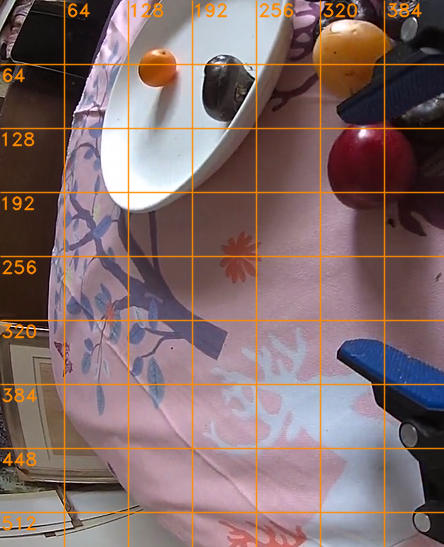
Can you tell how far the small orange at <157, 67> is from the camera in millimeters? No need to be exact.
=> 259 mm
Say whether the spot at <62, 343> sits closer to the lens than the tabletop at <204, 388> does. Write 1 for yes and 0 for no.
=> 0
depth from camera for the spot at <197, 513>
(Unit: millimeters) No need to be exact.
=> 219 mm
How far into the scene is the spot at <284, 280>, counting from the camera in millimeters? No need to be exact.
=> 184 mm
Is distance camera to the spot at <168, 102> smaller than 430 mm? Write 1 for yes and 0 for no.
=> 1
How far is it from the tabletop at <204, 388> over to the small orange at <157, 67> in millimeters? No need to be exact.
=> 277 mm
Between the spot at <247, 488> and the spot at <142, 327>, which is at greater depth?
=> the spot at <142, 327>
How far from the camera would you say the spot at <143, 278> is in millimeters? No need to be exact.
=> 296 mm
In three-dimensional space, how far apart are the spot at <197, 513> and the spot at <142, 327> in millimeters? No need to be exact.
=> 173 mm
